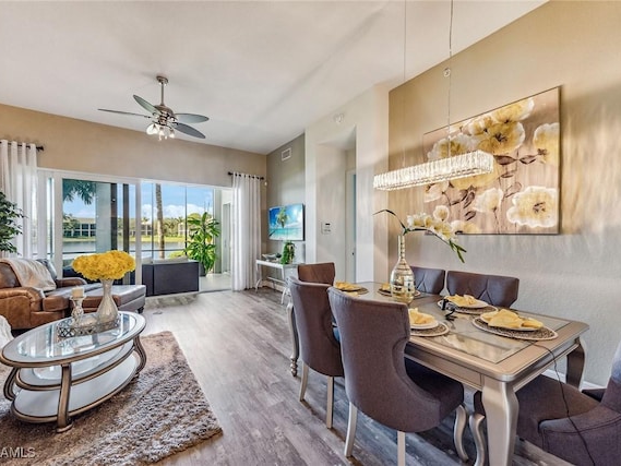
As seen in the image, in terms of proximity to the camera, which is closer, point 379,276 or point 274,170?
point 379,276

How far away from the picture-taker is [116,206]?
4781mm

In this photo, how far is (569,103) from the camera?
2.11 meters

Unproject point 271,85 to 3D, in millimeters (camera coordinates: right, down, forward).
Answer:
(-497, -1857, 3383)

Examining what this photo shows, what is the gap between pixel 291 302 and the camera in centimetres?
212

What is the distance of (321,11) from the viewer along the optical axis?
225 centimetres

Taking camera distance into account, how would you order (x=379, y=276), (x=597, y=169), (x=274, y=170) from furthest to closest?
(x=274, y=170) → (x=379, y=276) → (x=597, y=169)

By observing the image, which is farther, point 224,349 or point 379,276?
point 379,276

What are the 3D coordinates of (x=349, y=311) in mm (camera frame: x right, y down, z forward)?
(186, 373, 1271)

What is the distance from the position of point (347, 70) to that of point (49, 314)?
14.6 feet

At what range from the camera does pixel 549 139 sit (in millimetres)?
2179

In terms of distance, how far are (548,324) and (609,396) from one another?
0.54 metres

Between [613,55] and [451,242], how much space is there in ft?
5.92

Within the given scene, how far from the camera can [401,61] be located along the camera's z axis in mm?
2949

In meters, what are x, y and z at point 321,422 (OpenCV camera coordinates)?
(0.07, 1.26, 1.78)

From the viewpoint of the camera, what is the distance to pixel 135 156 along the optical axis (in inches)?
191

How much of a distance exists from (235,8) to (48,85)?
2910 mm

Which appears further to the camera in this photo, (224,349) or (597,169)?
(224,349)

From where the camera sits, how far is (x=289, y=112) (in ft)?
13.7

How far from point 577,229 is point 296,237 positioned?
12.3 ft

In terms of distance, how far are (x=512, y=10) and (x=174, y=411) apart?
162 inches

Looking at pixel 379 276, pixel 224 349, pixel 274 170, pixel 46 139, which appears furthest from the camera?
pixel 274 170

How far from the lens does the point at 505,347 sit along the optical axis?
122 cm
